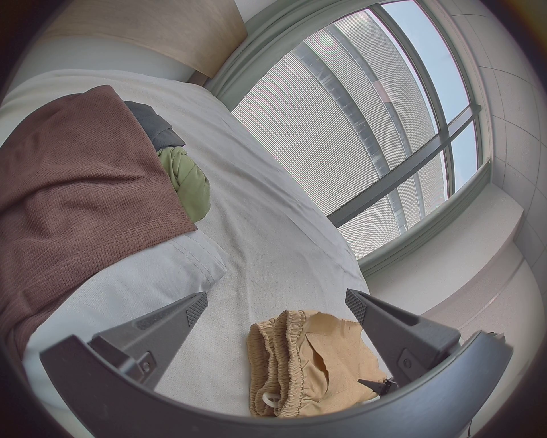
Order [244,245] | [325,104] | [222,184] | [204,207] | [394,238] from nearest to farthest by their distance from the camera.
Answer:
1. [204,207]
2. [244,245]
3. [222,184]
4. [325,104]
5. [394,238]

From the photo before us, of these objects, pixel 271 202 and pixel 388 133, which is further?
pixel 388 133

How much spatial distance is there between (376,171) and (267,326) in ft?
5.16

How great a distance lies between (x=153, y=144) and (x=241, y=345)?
29.7 centimetres

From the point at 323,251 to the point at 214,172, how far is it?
0.52 m

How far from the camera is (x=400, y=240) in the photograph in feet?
4.60

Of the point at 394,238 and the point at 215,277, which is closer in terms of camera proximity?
the point at 215,277

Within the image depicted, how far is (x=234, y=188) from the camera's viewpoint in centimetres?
34.8

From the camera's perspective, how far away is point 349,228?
145.6cm

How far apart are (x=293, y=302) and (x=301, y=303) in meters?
0.03

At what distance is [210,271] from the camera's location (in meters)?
0.16

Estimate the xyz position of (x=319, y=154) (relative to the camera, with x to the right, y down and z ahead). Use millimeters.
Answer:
(386, -543, 1142)

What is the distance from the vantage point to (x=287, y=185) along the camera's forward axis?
30.80 inches

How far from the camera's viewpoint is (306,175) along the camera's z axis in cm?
125.0

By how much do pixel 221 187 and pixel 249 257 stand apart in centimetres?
16.5

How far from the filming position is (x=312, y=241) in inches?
22.86

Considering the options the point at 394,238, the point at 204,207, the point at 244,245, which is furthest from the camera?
the point at 394,238

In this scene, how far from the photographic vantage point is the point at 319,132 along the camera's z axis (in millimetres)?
1036

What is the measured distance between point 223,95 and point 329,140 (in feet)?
2.83

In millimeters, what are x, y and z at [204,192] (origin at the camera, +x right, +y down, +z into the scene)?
(-104, -41, 211)

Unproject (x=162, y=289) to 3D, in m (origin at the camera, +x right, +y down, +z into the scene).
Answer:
(-0.098, 0.062, 0.104)

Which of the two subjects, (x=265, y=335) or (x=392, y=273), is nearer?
(x=265, y=335)

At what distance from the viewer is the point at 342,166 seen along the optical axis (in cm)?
119.8
